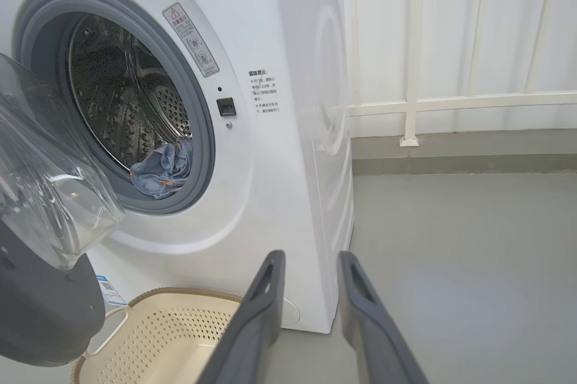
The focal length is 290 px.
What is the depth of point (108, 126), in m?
0.541
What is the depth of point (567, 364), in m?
0.434
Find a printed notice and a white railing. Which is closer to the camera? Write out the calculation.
Printed notice: pixel (264, 93), depth ≈ 32.3 cm
White railing: pixel (531, 98), depth ≈ 88.7 cm
Comparison: 32.3 < 88.7
Answer: printed notice
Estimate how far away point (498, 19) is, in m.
0.816
